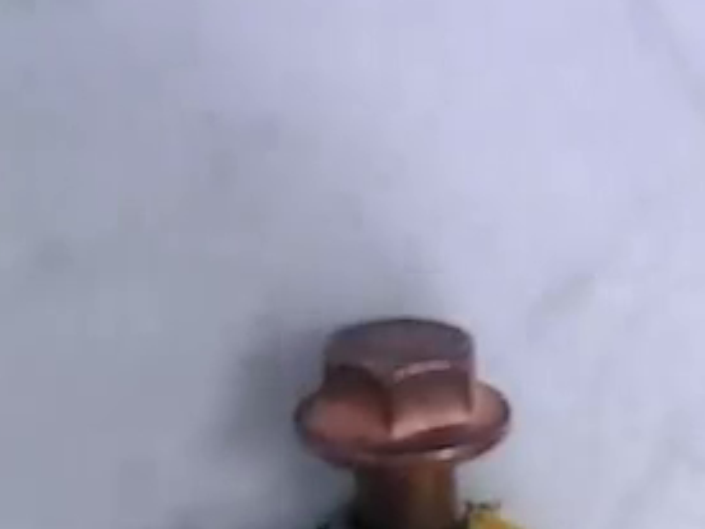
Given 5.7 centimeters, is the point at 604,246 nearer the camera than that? nope
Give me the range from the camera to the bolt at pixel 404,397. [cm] around 10 centimeters
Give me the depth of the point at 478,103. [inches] around 4 inches
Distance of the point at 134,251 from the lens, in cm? around 11 centimeters
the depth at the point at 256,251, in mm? around 114 millimeters
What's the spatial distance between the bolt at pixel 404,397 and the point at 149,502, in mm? around 31 millimeters
